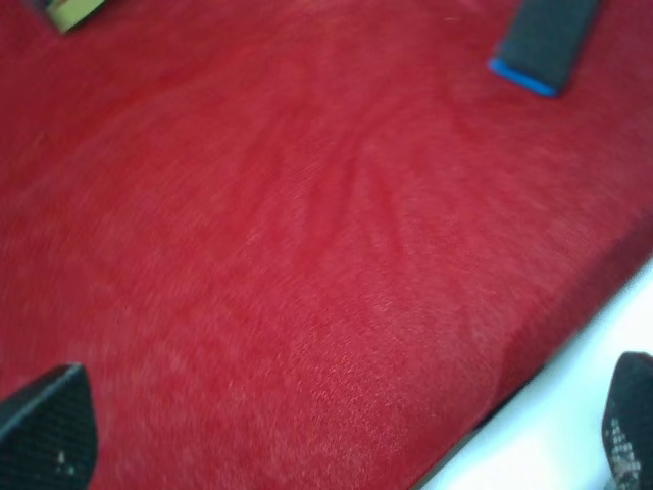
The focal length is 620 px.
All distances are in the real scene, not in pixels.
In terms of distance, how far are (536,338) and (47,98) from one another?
0.393 metres

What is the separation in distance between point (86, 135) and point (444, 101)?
267 millimetres

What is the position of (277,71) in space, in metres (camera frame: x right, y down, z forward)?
(-0.037, -0.130, 0.476)

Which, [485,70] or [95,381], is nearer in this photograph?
[95,381]

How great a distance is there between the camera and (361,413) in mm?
416

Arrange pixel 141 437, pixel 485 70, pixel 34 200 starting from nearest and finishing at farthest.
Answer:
pixel 141 437 → pixel 34 200 → pixel 485 70

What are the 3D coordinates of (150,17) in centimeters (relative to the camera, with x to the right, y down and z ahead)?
(-13.5, -17.4, 48.4)

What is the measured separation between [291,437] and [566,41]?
0.357 meters

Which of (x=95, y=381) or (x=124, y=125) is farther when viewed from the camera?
(x=124, y=125)

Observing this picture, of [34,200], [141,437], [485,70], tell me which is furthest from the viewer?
[485,70]

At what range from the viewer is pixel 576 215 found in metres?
0.454

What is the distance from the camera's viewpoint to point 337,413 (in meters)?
0.415

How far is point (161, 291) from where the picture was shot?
43.0 cm

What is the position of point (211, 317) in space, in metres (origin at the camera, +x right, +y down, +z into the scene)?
(-0.078, 0.052, 0.427)

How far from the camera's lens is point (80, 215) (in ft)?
1.450

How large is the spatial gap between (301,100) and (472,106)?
0.427 feet

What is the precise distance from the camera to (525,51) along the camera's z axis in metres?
0.476

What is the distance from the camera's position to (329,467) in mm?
406

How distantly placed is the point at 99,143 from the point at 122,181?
0.114 feet

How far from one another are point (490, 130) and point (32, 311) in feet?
1.150

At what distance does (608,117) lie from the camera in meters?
0.475

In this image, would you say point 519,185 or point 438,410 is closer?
point 438,410

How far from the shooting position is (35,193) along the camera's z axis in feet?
1.459
